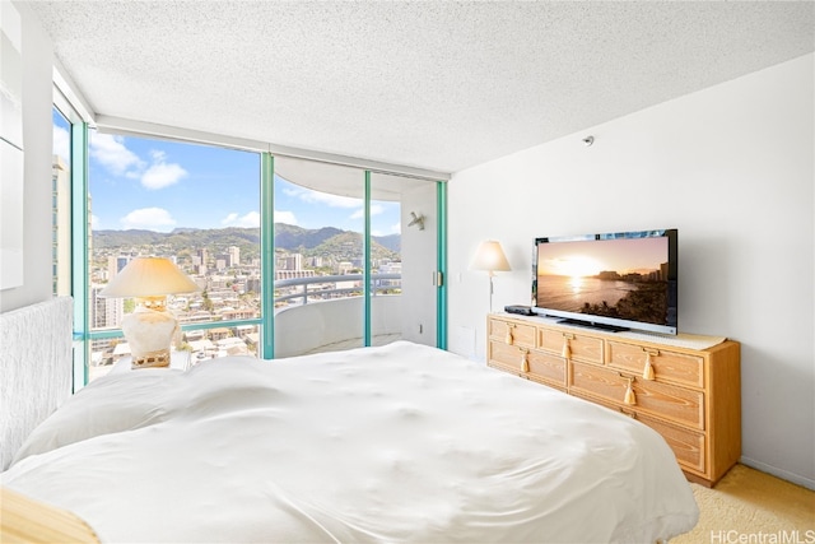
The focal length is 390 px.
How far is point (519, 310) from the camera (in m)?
3.733
